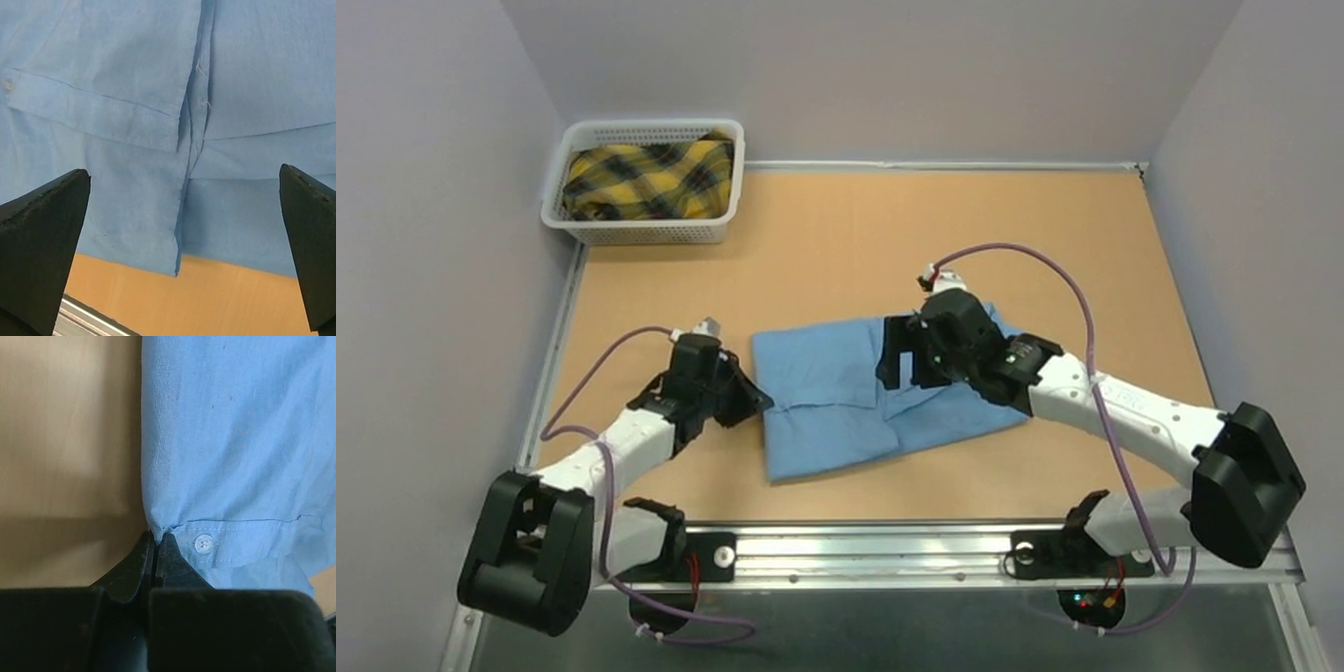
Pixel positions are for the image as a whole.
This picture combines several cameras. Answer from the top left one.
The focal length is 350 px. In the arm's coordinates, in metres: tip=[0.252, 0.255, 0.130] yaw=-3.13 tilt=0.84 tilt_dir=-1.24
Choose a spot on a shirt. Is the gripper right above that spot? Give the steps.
Shirt: pixel (308, 49)
Spot straight below the gripper: (230, 150)
Error right in the image ≈ 0.048 m
Error up in the image ≈ 0.062 m
Image right, in the arm's axes = (cos(yaw), sin(yaw)) = (cos(-3.13), sin(-3.13)) = (-1.000, -0.012)
Image up, in the arm's axes = (-sin(yaw), cos(yaw)) = (0.012, -1.000)
Move = error right × image right + error up × image up = 0.048 × (-1.000, -0.012) + 0.062 × (0.012, -1.000) = (-0.047, -0.063) m
Goal = tip + move = (0.252, 0.255) + (-0.047, -0.063) = (0.205, 0.192) m
Length of the move = √((-0.047)² + (-0.063)²) = 0.079 m
Lined up (within 0.02 m)? 0.079 ≥ 0.02, so no
